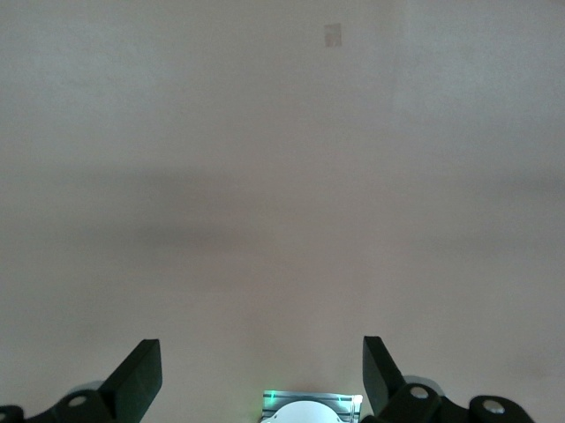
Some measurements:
The camera sees the point at <389, 26> at a depth of 48cm.
The distance between the camera and the point at <179, 87> comes out to 51cm.
Straight-line distance, the point at <389, 26> to the point at <19, 222>: 67cm.
In this image, the depth of the point at <272, 349> is roughly 64cm.
The depth of the point at <400, 355> is 63cm.
The Euclidean distance from the point at <267, 386> to the point at <400, 355> measures 26cm.
